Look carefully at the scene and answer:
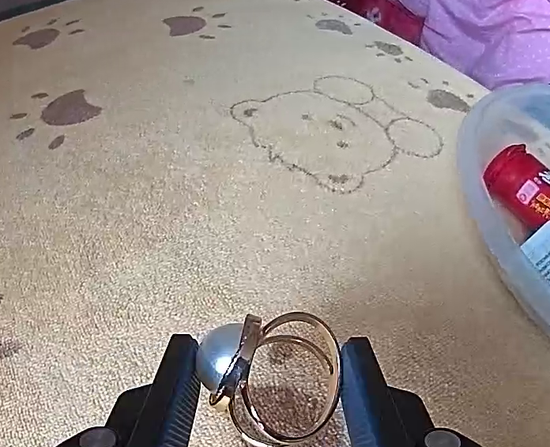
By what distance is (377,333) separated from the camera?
187 mm

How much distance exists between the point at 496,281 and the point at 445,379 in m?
0.060

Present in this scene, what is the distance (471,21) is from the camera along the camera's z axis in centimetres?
105.3

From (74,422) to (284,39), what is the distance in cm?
31.0

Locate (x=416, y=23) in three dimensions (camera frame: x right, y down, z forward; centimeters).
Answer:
(39.7, -56.1, 124.6)

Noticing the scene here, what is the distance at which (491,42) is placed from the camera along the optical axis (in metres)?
1.035

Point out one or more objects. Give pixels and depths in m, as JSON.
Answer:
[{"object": "paw-print table cover", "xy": [28, 242], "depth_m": 0.209}, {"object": "bowl", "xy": [491, 115], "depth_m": 0.244}, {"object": "pearl", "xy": [273, 379], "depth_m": 0.171}]

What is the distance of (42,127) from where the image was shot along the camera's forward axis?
10.72 inches

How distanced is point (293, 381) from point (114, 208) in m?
0.121

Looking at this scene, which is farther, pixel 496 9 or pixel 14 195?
pixel 496 9

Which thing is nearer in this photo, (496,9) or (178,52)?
(178,52)

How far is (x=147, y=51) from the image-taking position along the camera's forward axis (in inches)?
13.50

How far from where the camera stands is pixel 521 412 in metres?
0.162

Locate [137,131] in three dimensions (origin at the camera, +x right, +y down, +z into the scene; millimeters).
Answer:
(-79, -53, 271)

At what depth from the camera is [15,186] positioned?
23.6 cm

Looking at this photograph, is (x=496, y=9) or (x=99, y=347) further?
(x=496, y=9)

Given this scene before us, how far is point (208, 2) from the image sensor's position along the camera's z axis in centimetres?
41.9
